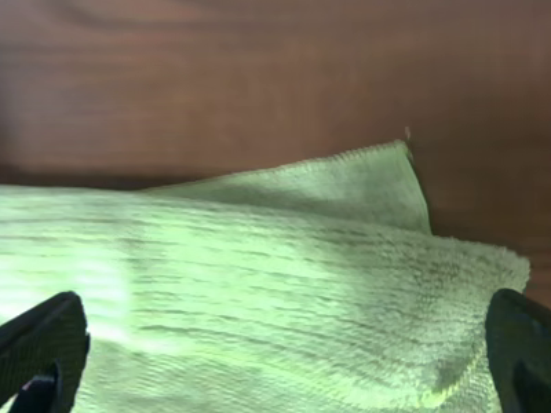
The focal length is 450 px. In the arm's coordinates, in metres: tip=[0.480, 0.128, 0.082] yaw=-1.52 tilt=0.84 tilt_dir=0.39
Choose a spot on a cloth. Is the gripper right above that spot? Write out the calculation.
Cloth: at (281, 298)
Going straight down, the gripper lands at: (357, 326)
Error right in the image ≈ -0.030 m
Error up in the image ≈ 0.011 m
Image right, in the arm's axes = (cos(yaw), sin(yaw)) = (cos(-1.52), sin(-1.52)) = (0.051, -0.999)
Image up, in the arm's axes = (-sin(yaw), cos(yaw)) = (0.999, 0.051)
Move = error right × image right + error up × image up = -0.030 × (0.051, -0.999) + 0.011 × (0.999, 0.051) = (0.009, 0.031) m
New position = tip + move = (0.480, 0.128) + (0.009, 0.031) = (0.489, 0.159) m
Distance to move = √(0.009² + 0.031²) = 0.032 m
Lined up (within 0.02 m)? 0.032 ≥ 0.02, so no
